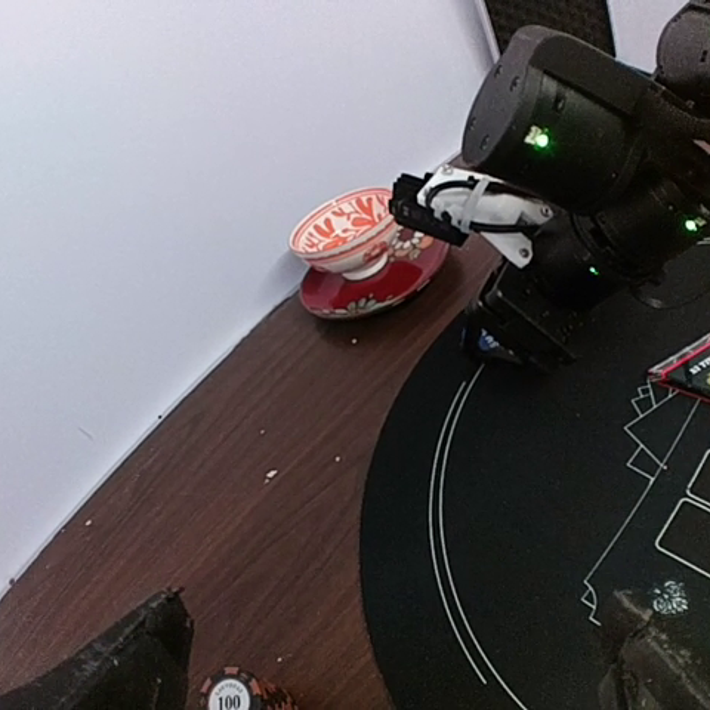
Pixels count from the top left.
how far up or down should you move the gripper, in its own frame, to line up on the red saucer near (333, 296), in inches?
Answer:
For the arm to point straight at the red saucer near (333, 296), its up/down shift in the gripper's own frame is 1.8 inches down.
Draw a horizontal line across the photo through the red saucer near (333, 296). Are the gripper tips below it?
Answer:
Yes.
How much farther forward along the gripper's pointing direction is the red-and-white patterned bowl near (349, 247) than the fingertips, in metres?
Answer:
To be level with the red-and-white patterned bowl near (349, 247), the gripper must still advance 0.367 metres.
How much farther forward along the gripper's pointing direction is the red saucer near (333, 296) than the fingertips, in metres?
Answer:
To be level with the red saucer near (333, 296), the gripper must still advance 0.404 metres.
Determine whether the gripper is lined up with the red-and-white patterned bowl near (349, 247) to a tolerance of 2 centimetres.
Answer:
no
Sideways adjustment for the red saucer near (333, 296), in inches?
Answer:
Taken left-right from the claw, the red saucer near (333, 296) is located 2.3 inches to the left.
